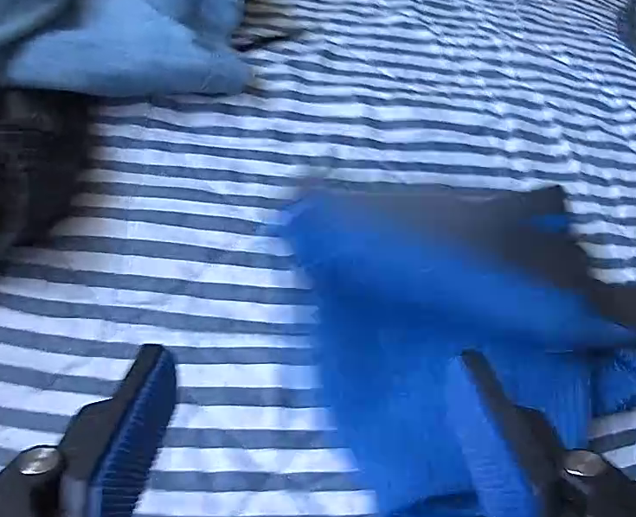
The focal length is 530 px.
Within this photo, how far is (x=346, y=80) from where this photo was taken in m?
0.418

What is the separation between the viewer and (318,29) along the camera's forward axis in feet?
1.502

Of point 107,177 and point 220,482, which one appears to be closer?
point 220,482

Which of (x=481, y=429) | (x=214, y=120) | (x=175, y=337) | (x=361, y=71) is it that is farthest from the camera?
(x=361, y=71)

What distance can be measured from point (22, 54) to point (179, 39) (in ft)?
0.368

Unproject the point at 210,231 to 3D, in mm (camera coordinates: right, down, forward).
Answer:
(-63, -16, 308)

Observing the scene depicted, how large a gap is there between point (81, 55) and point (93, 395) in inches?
8.55

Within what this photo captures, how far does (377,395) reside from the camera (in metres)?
0.245

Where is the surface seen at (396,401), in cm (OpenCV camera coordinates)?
(3.7, 6.7, 24.2)

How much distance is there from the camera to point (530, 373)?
242 mm

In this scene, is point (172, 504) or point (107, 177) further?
point (107, 177)

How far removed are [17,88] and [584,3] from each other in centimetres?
72.7

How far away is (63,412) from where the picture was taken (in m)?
0.229

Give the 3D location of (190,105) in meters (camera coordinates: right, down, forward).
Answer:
(-0.092, -0.110, 0.367)

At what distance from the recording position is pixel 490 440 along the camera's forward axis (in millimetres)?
93

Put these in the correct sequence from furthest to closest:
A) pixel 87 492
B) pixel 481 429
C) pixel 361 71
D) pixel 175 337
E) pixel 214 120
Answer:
pixel 361 71 > pixel 214 120 > pixel 175 337 > pixel 481 429 > pixel 87 492

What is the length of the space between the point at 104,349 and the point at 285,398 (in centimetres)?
9.5

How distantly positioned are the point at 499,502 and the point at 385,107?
35.2 centimetres

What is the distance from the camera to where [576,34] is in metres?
0.559

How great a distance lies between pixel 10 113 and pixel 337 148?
0.221 metres

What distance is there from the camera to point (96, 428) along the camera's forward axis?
3.35 inches

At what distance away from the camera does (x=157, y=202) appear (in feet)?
1.025

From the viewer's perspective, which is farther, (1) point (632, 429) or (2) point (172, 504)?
(1) point (632, 429)
